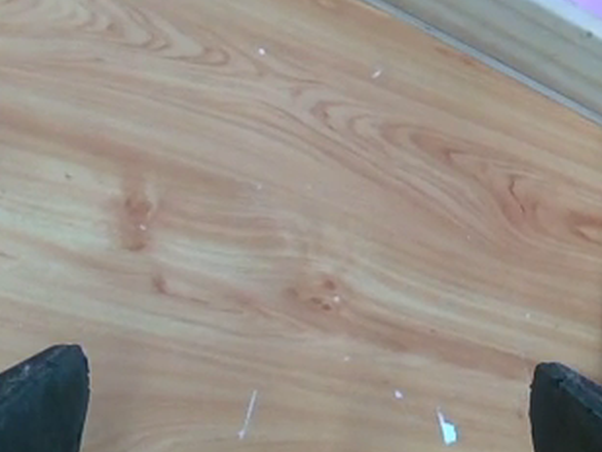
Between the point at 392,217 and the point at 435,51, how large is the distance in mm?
116

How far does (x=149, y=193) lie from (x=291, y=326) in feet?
0.279

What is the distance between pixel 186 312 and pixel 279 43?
156 millimetres

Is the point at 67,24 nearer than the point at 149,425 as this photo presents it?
No

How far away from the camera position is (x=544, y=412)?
138 mm

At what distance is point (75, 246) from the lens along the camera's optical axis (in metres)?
0.314

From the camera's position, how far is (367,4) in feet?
1.417

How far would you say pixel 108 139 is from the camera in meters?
0.340

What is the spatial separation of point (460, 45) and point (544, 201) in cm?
10.2

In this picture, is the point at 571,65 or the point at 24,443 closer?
the point at 24,443

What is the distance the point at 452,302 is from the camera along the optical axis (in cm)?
36.8

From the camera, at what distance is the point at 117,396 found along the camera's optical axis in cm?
29.4

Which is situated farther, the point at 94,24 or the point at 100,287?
the point at 94,24

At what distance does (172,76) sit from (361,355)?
15.8cm

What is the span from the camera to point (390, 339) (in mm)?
347

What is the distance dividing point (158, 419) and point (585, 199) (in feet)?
0.889

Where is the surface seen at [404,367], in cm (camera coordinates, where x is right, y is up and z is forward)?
(4.7, -6.5, 34.4)

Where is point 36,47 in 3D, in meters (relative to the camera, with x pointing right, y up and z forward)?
(-0.118, 0.079, 0.347)

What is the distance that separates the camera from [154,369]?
304mm

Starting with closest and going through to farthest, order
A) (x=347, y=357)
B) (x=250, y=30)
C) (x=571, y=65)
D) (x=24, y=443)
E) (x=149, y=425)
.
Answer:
(x=24, y=443), (x=149, y=425), (x=347, y=357), (x=250, y=30), (x=571, y=65)

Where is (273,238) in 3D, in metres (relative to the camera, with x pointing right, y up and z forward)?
(-0.012, -0.006, 0.349)

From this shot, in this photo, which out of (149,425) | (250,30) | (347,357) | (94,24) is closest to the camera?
(149,425)

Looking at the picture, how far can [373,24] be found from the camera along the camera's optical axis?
42.8 cm
